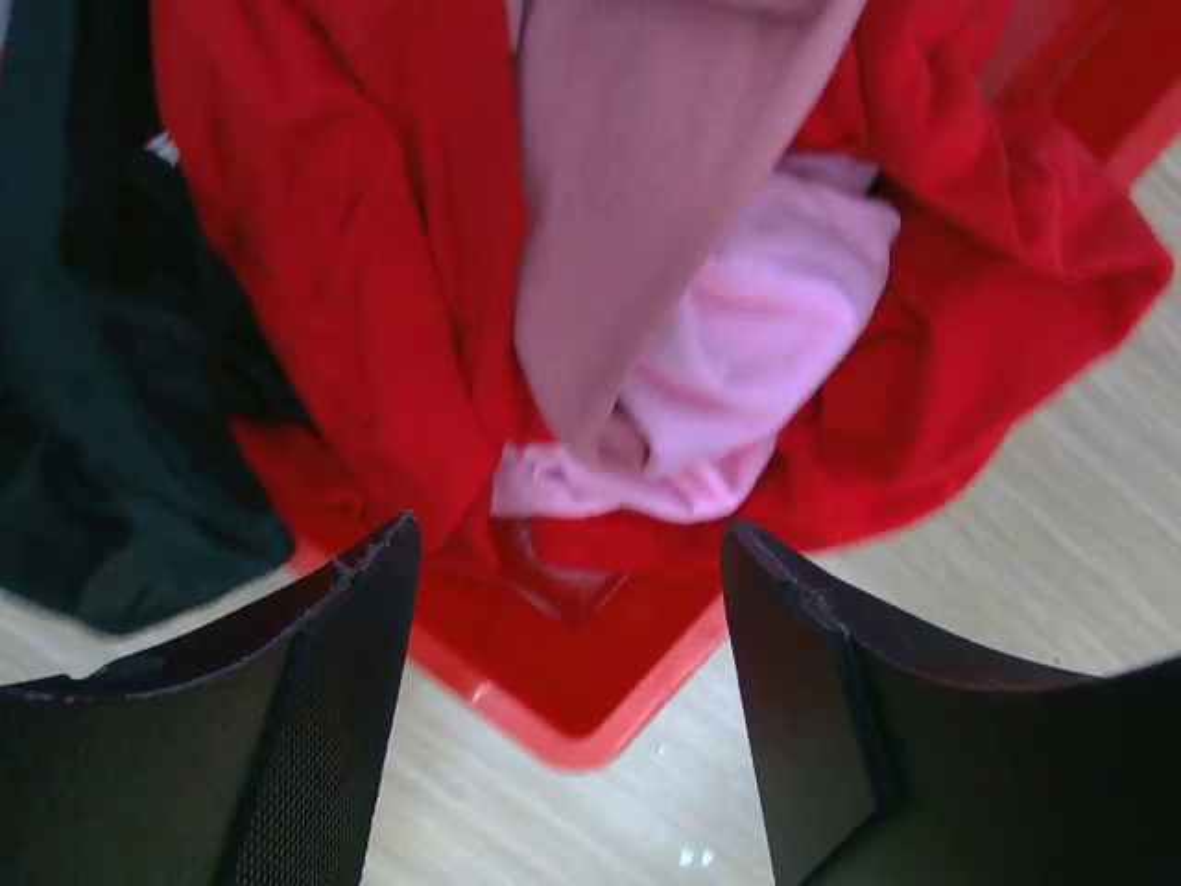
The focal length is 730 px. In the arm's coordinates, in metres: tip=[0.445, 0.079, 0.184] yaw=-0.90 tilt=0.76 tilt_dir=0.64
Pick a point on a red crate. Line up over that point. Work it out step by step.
Red crate: at (567, 659)
Where the gripper would land: (569, 465)
Error right in the picture ≈ 0.000 m
Error up in the picture ≈ -0.083 m
Picture right, in the arm's axes = (cos(yaw), sin(yaw)) = (cos(-0.90), sin(-0.90)) = (0.622, -0.783)
Picture up, in the arm's axes = (-sin(yaw), cos(yaw)) = (0.783, 0.622)
Move = error right * picture right + error up * picture up = 0.000 * (0.622, -0.783) + (-0.083) * (0.783, 0.622) = (-0.065, -0.052) m
Goal = tip + move = (0.445, 0.079) + (-0.065, -0.052) = (0.380, 0.027) m
Length of the move = sqrt((-0.065)^2 + (-0.052)^2) = 0.083 m
Lined up before moving (within 0.02 m)? 0.083 >= 0.02, so no
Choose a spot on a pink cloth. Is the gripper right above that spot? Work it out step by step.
Pink cloth: at (781, 299)
Where the gripper would land: (569, 465)
Error right in the picture ≈ 0.059 m
Error up in the picture ≈ 0.053 m
Picture right, in the arm's axes = (cos(yaw), sin(yaw)) = (cos(-0.90), sin(-0.90)) = (0.622, -0.783)
Picture up, in the arm's axes = (-sin(yaw), cos(yaw)) = (0.783, 0.622)
Move = error right * picture right + error up * picture up = 0.059 * (0.622, -0.783) + 0.053 * (0.783, 0.622) = (0.078, -0.013) m
Goal = tip + move = (0.445, 0.079) + (0.078, -0.013) = (0.523, 0.066) m
Length of the move = sqrt(0.078^2 + (-0.013)^2) = 0.079 m
Lined up (within 0.02 m)? 0.079 >= 0.02, so no
